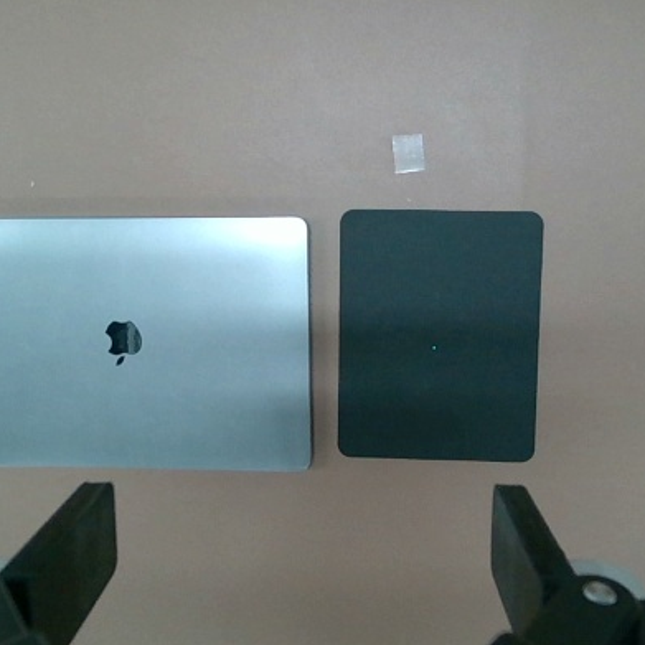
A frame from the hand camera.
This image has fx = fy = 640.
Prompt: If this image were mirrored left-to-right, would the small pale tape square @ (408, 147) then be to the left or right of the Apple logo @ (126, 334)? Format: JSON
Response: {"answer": "left"}

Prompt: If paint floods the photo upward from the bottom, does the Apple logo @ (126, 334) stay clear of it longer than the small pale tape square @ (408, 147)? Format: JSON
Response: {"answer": "no"}

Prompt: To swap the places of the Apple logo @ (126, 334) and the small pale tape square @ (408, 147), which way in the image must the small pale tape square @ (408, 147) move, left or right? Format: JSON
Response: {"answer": "left"}

